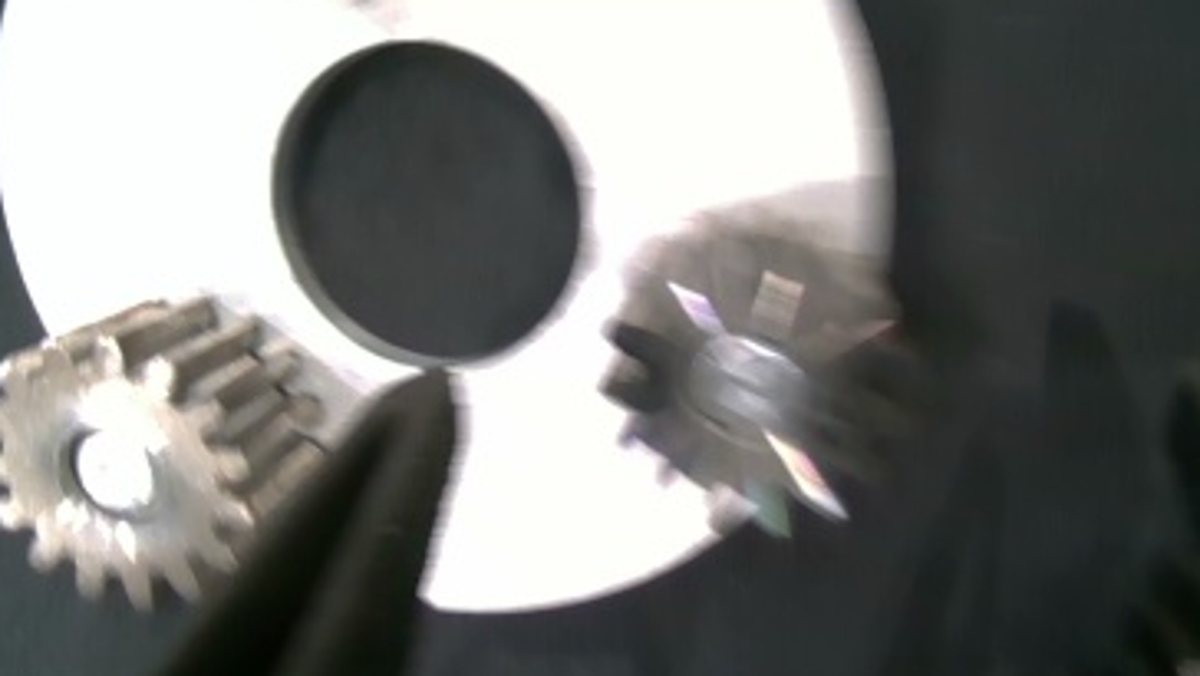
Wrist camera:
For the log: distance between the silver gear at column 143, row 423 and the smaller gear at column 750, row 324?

8.3 centimetres

